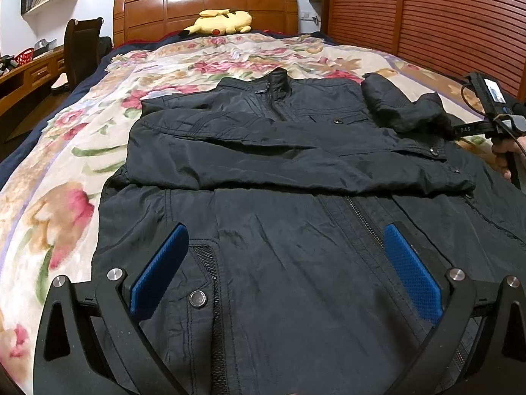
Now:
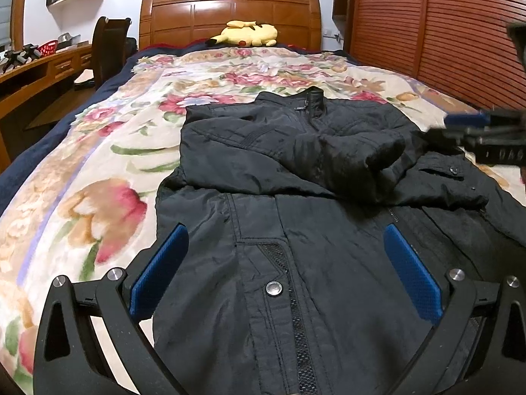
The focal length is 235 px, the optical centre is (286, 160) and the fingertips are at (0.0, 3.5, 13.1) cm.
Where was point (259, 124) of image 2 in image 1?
[212, 111]
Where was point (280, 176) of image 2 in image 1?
[221, 167]
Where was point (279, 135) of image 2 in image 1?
[230, 121]
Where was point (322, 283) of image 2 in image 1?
[249, 295]
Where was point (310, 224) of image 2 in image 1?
[248, 221]
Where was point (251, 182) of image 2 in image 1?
[190, 176]
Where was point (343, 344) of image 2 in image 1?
[264, 368]
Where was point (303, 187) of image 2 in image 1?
[243, 178]
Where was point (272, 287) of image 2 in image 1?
[196, 296]
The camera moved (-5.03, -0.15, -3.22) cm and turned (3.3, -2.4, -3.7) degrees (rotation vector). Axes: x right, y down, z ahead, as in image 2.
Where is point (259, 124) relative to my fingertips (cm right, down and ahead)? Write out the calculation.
Match in image 1: (212, 111)
Lens distortion: too large to triangulate
Estimated depth ≈ 36.3 cm
Right of the camera = (x - centre x) · depth / focal length = (259 - 286) · 36.3 / 235 = -4.2 cm
Down from the camera = (y - centre y) · depth / focal length = (124 - 160) · 36.3 / 235 = -5.6 cm
Offset = (right, down, depth) - fingertips = (-4.2, -5.6, 36.3) - (0.0, 3.5, 13.1) = (-4.2, -9.1, 23.2) cm
Between the fingers? no
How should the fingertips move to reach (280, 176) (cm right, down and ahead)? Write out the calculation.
Match in image 1: (221, 167)
Lens distortion: small
With the camera's turn undone = (221, 167) rotated by (-3.3, 2.4, 3.7) degrees = (231, 177)
Disparity in x = 231 - 280 = -49 px
Pixels from centre = 231 - 286 = -55 px
Depth = (focal length · move right - pixels from centre · move ahead) / disparity = (235 · (-5.03) - (-55) · (-3.22)) / (-49) = (-1182.05 - 177.1) / (-49) = -1359.15 / (-49) = 27.7 cm
Right of the camera = (x - centre x) · depth / focal length = (280 - 286) · 27.7 / 235 = -0.7 cm
Down from the camera = (y - centre y) · depth / focal length = (176 - 160) · 27.7 / 235 = 1.9 cm
Offset = (right, down, depth) - fingertips = (-0.7, 1.9, 27.7) - (0.0, 3.5, 13.1) = (-0.7, -1.6, 14.6) cm
Between the fingers? no
